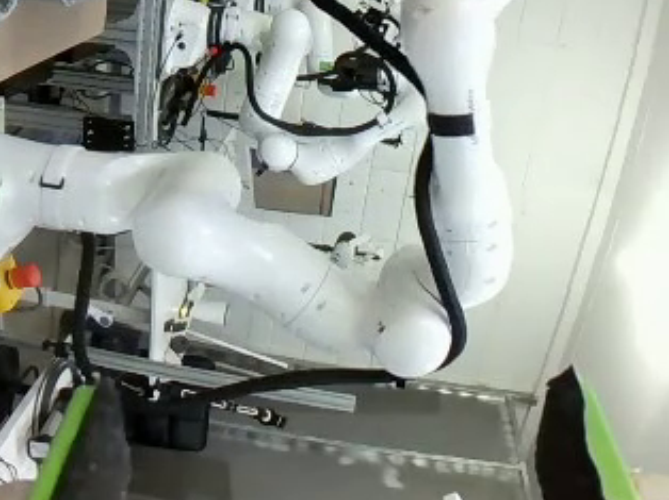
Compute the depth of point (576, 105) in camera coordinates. 378.3 cm.
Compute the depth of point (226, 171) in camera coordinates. 100.4 cm.
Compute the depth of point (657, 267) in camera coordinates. 314.5 cm.
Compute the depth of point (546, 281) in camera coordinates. 412.7 cm.
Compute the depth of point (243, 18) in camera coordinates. 212.1 cm.
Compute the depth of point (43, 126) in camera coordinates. 220.7 cm.
